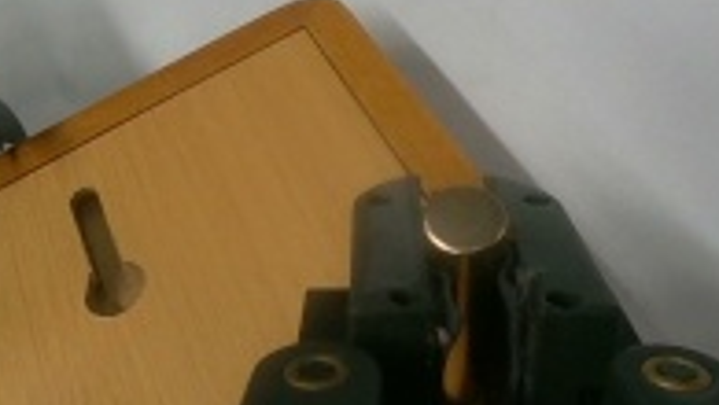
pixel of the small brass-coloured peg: (466, 222)
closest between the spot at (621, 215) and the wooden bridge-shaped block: Not in view.
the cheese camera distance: Not visible.
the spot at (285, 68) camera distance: 14.0 cm.
